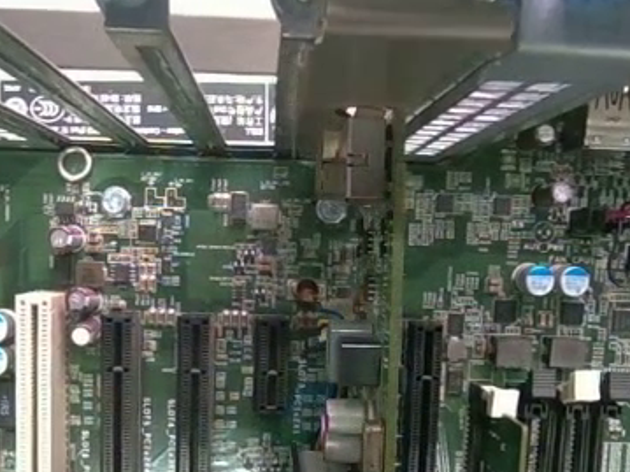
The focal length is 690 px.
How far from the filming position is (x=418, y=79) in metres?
0.103

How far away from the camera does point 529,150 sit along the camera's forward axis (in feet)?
0.634

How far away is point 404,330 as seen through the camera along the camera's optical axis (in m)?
0.190

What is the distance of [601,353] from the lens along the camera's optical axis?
0.194m

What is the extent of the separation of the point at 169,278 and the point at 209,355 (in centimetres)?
2.4

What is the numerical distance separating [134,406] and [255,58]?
118 millimetres

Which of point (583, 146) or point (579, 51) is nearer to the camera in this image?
point (579, 51)

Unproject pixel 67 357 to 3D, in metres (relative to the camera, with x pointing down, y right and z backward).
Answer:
(0.033, -0.067, -0.183)

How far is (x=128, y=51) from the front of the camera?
0.300 feet

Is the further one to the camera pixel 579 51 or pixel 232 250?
pixel 232 250

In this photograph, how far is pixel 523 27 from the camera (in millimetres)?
83

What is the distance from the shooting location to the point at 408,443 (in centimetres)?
18.5

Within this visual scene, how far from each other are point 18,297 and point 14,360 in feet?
0.070

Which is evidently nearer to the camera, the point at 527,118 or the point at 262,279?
the point at 527,118

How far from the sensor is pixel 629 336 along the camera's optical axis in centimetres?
19.4

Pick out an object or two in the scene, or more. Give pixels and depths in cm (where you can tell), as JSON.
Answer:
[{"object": "silver metal bracket", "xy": [339, 39], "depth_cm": 8.7}, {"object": "gpu", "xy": [367, 407]}]

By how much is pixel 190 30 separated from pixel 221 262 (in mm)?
107

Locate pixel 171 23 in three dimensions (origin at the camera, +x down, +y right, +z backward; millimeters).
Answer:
(-25, -17, -84)
